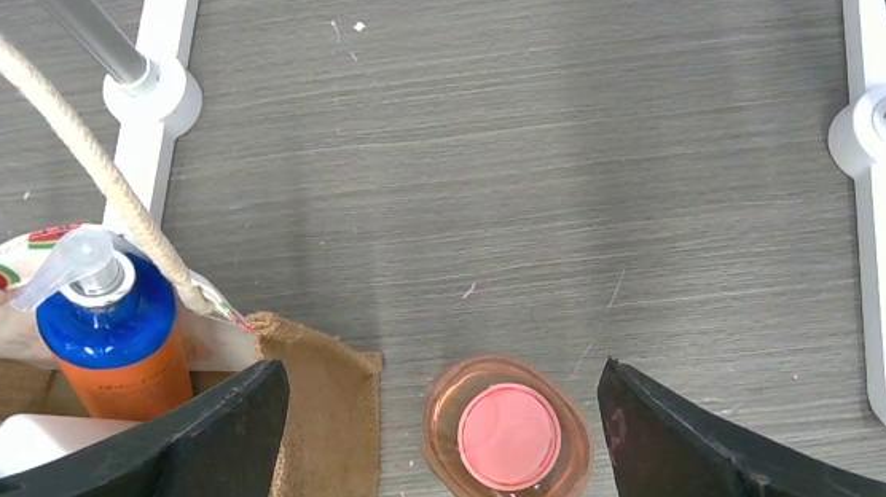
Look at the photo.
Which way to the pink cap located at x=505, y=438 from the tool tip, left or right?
Right.
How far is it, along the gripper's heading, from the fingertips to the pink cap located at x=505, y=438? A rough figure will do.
16 mm.
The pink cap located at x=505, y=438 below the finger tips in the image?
Yes.
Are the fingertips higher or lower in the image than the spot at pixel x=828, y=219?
Lower.
